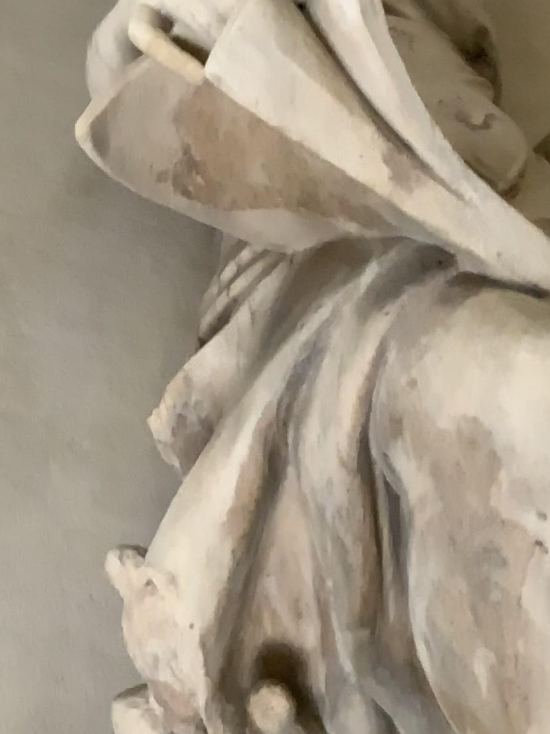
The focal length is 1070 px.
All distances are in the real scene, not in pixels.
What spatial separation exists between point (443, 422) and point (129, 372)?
1309 millimetres

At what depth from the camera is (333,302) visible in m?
1.35

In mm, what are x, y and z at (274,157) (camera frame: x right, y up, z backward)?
(-2, 271, -1402)

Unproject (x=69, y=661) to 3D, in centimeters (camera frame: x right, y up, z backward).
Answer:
(-38, -55, -198)

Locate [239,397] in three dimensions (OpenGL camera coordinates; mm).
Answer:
(-51, -43, -1516)

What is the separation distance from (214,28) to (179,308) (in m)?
1.30

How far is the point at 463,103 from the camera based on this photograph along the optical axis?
80.2 inches

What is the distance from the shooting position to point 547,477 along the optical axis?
3.60 feet

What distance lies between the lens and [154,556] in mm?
1356

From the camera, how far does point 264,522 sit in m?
1.42

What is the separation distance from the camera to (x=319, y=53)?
118 cm

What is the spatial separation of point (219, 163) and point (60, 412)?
3.05 ft

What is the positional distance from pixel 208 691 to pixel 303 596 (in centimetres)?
19

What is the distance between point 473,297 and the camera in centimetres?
121

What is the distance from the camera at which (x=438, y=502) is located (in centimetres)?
116

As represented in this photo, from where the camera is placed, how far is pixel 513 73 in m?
3.16
